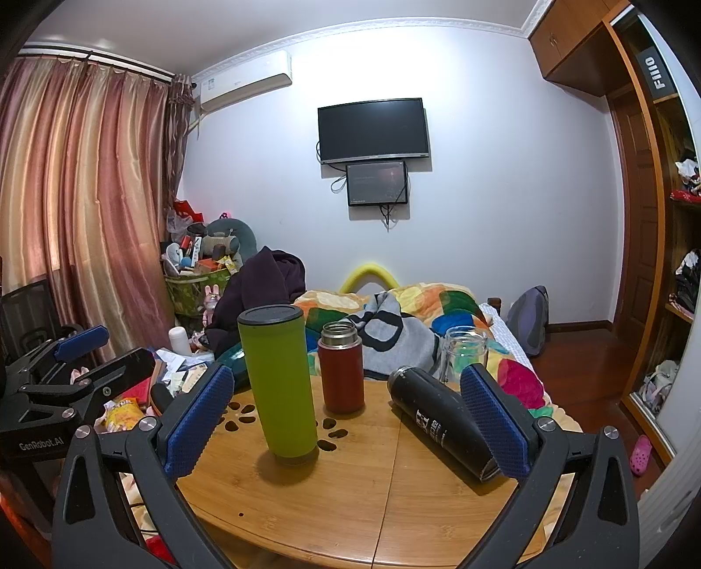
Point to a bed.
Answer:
(416, 314)

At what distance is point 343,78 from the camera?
5.119 ft

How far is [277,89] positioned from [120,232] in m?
1.600

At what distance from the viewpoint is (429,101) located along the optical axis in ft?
4.892

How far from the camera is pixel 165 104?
157.5 cm

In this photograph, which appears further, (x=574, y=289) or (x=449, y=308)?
(x=574, y=289)

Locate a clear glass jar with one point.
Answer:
(465, 357)

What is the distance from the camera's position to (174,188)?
1906 millimetres

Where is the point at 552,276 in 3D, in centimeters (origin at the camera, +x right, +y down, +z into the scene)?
(160.1, -10.8, 161.7)

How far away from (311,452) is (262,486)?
7.8 cm

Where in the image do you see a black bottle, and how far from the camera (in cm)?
(443, 425), 25.8 cm

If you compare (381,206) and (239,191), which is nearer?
(381,206)

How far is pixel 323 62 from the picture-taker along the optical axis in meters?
1.542

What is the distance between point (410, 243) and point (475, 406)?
1.807 metres

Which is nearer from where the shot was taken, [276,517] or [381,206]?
[276,517]

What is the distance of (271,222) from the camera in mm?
1987

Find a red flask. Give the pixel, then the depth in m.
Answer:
(342, 370), 0.349 m

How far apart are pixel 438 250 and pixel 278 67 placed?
1838 mm

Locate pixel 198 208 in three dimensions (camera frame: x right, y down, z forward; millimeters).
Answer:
(-1289, -730, 2087)

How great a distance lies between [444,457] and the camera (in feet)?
0.846

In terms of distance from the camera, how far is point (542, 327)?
4.763ft
